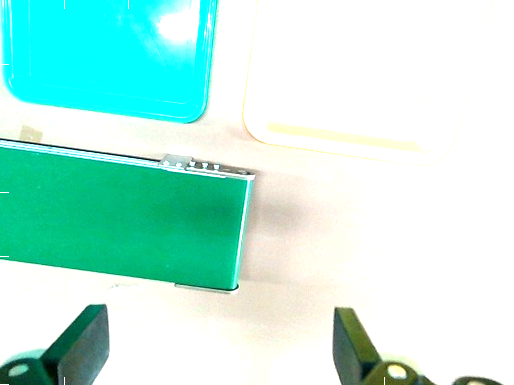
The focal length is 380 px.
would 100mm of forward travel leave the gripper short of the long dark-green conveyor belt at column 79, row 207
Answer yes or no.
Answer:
yes
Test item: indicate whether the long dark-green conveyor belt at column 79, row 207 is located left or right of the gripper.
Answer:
left
